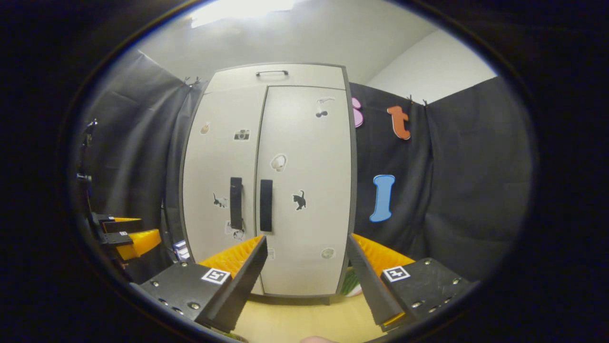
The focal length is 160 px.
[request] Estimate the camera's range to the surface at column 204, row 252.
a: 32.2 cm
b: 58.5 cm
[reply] a
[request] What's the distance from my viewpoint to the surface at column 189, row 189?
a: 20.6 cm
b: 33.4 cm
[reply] b
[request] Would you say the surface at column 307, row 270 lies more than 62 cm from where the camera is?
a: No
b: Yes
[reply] a
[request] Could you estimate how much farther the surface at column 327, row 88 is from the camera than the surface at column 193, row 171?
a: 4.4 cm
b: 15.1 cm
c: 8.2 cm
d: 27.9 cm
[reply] c
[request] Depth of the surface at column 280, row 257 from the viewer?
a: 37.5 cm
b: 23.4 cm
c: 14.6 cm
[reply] a
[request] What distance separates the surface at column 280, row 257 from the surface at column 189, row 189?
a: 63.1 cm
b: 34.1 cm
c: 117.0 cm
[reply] b
